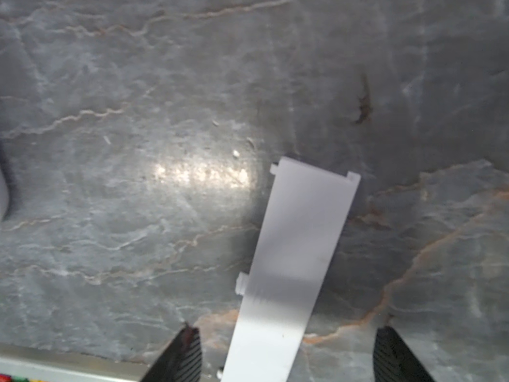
Along the tool axis, the thin white plastic strip located at column 312, row 194 sits beyond the tool tip by 2.4 centimeters.
Lining the jaws up with the thin white plastic strip located at column 312, row 194 requires a translation of 0.8 centimeters right and 3.5 centimeters up.
